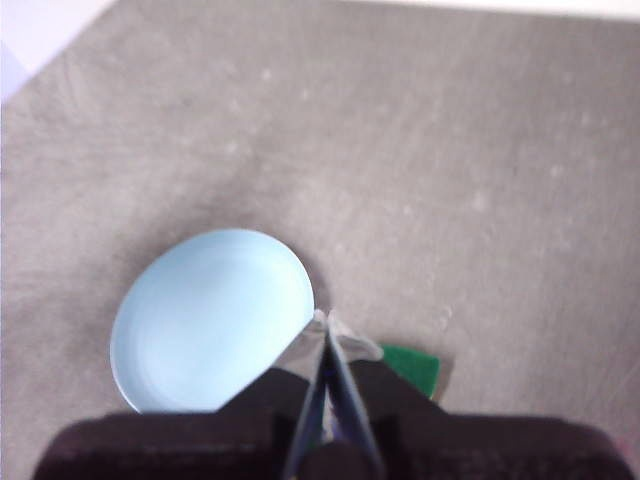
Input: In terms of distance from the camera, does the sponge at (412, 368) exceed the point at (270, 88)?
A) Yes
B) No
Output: B
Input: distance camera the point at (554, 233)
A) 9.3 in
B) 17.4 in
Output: B
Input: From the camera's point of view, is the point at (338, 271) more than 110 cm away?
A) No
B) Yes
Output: A
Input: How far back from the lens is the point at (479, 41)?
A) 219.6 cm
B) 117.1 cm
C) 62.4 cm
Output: C
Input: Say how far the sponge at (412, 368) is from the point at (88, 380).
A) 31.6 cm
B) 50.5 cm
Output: A
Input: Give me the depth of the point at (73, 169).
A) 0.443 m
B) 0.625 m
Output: B
